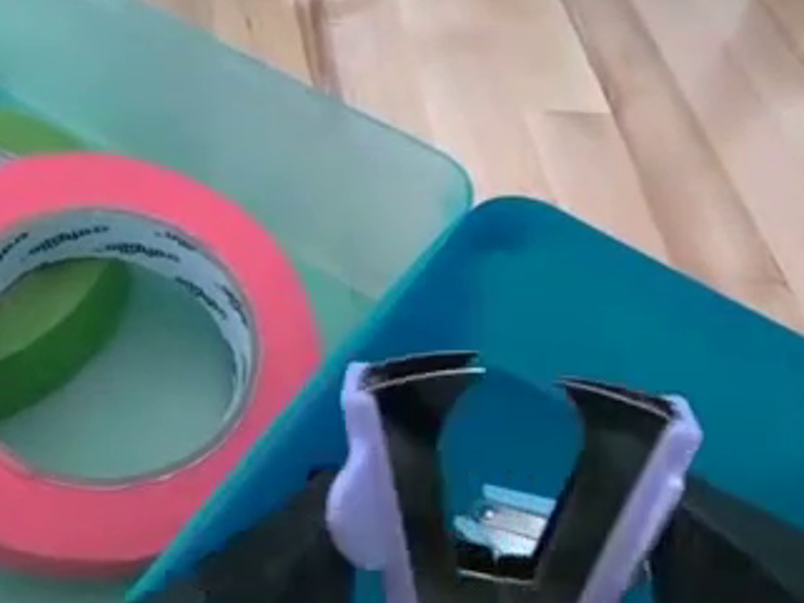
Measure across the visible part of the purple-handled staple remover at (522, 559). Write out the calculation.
True size ≈ 3.4 cm
Edge pixels: (325, 517), (631, 582)
Apparent size = √((631 - 325)² + (582 - 517)²) = 313 px
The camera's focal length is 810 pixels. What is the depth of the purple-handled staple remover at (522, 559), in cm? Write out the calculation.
Depth = focal length · true size / apparent size = 810 · 3.4 / 313 = 8.8 cm
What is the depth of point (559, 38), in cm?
42.1
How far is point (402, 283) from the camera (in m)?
0.210
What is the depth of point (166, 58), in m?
0.267
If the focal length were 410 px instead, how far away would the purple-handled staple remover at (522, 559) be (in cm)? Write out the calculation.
Depth = focal length · true size / apparent size = 410 · 3.4 / 313 = 4.5 cm
